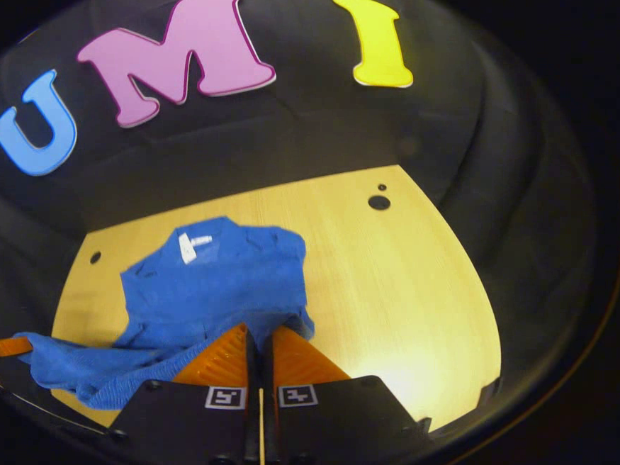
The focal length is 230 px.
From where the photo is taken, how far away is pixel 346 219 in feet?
1.662

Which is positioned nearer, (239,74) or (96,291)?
(239,74)

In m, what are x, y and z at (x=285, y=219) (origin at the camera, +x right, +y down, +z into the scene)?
(-0.056, -0.034, 0.521)

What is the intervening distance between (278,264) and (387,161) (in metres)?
0.456

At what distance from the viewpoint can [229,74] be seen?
304 mm

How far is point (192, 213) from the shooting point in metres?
0.569

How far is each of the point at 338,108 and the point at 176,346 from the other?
2.055ft

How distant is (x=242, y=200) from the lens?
1.901 ft

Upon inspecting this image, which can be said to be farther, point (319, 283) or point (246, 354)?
point (319, 283)

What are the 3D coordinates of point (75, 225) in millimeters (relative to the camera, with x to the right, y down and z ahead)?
(-832, -31, 489)

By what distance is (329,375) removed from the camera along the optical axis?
0.272ft

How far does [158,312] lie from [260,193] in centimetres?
42.3

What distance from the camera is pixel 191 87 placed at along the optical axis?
1.003 feet

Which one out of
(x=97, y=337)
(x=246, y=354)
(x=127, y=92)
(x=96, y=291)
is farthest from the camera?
(x=96, y=291)

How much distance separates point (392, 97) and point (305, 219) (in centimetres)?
39.9

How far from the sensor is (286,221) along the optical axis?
516 millimetres

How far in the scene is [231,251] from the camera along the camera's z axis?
1.489 ft
